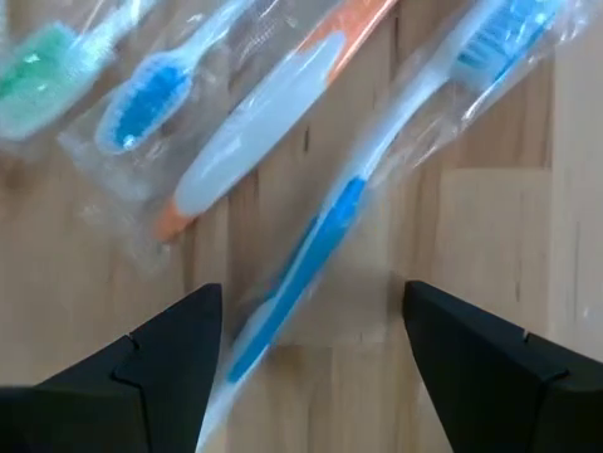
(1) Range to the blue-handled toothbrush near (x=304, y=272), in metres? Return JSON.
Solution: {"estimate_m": 0.106}
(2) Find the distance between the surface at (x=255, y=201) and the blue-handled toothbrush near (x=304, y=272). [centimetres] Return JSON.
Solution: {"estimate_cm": 2.3}
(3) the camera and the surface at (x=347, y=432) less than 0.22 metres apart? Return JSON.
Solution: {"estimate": true}
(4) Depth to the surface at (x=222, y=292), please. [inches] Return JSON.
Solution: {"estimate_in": 4.3}
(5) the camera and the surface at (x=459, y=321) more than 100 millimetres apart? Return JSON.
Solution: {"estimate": false}
